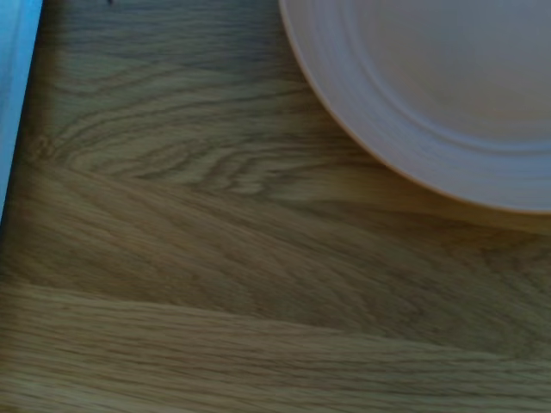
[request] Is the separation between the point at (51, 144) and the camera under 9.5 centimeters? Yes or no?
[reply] No
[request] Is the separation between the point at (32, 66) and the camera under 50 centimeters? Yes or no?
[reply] Yes
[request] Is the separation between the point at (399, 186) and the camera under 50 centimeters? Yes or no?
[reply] Yes
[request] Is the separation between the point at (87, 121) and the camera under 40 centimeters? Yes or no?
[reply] Yes
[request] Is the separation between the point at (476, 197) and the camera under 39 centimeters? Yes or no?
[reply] Yes
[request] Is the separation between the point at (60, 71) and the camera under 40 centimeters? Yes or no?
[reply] Yes
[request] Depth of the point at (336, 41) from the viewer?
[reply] Approximately 21.4 centimeters
